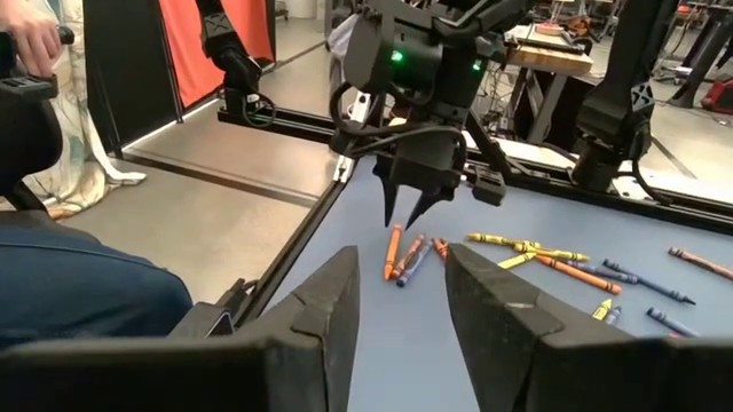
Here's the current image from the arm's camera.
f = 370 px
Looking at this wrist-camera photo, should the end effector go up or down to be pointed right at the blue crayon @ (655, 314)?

Down.

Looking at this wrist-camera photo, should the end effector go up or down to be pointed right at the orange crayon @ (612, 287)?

Down.

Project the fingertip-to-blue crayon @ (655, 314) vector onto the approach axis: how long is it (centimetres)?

21.8 centimetres.

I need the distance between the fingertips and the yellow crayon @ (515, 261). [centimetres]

36.5 centimetres.

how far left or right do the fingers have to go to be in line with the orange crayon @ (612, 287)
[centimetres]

Right by 26.0 centimetres.

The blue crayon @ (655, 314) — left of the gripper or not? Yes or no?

No.

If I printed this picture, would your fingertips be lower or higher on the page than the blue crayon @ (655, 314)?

Higher.

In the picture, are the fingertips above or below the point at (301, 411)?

Above.

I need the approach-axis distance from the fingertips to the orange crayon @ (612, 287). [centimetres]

24.8 centimetres.

